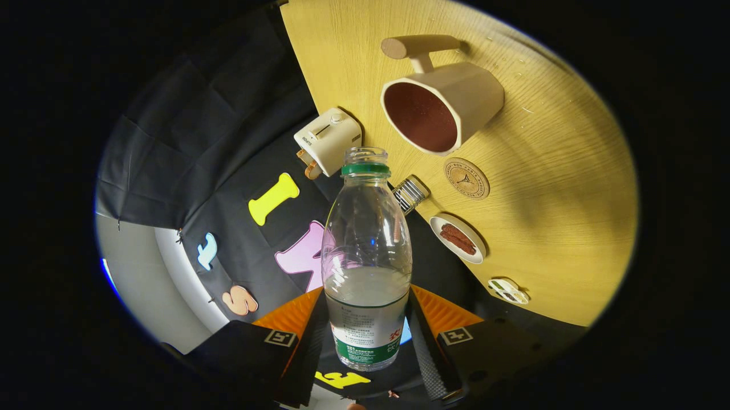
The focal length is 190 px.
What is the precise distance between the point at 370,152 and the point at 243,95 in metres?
0.967

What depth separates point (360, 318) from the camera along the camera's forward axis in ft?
0.322

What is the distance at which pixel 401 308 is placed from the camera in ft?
0.359

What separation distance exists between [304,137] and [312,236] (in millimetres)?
452

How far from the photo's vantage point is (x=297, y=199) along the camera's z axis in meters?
0.761

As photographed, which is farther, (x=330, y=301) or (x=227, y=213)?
(x=227, y=213)

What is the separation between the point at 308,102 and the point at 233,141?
1.581ft

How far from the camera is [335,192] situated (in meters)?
0.742

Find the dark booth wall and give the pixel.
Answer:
(188, 143)

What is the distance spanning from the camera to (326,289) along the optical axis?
111 millimetres

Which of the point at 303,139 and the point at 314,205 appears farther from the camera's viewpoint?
the point at 314,205

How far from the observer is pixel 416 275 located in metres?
0.649

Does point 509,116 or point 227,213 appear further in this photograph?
point 227,213

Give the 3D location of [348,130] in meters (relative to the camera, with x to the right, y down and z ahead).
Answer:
(-0.056, -0.234, 0.422)

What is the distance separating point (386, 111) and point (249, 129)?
38.82 inches

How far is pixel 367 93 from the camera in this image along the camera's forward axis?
0.306 m

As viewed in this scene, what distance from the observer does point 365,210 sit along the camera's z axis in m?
0.106

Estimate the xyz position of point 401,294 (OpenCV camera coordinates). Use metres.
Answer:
(0.019, 0.060, 0.106)
